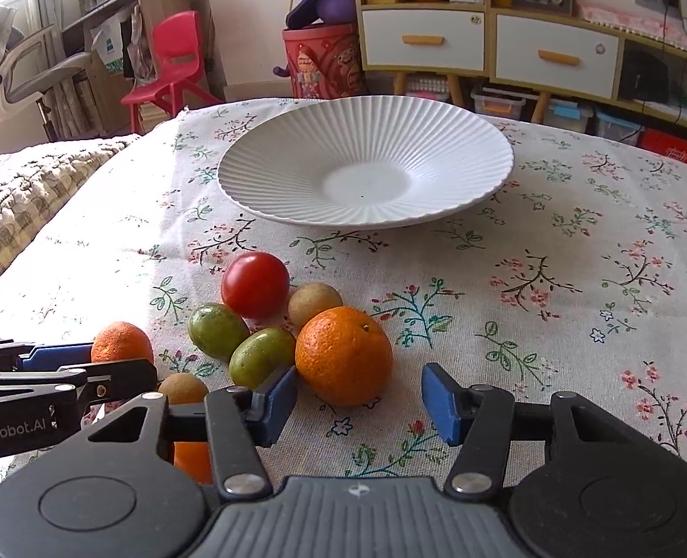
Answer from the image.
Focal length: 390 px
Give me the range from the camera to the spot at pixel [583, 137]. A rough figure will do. 35 cm
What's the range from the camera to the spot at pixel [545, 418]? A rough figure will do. 8 cm
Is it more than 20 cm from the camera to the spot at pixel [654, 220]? yes
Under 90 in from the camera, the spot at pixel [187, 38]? yes
